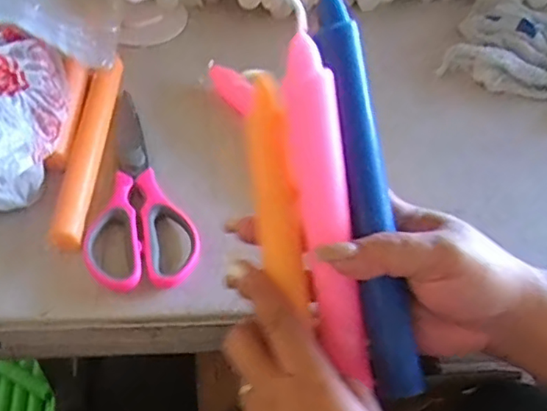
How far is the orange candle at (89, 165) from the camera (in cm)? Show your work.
Endpoints: (116, 59), (68, 251)
Actual size ≈ 14.9 cm
Size in pixels = √((116 − 68)² + (251 − 59)²) = 198 px
Focal length ≈ 580 px
Depth = focal length × actual size / size in pixels = 580 × 14.9 / 198 = 43.6 cm
